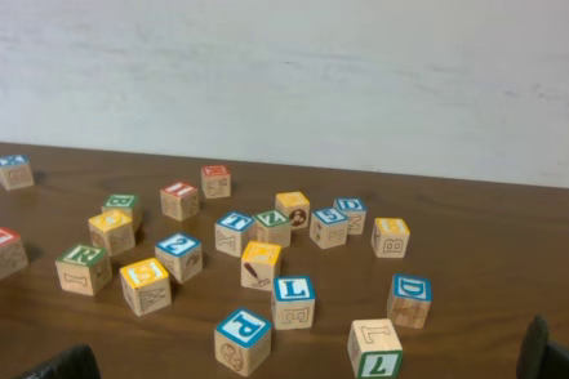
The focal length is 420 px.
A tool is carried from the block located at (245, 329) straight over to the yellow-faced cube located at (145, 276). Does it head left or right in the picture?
Left.
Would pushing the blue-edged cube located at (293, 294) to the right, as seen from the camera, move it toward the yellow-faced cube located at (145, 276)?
No.
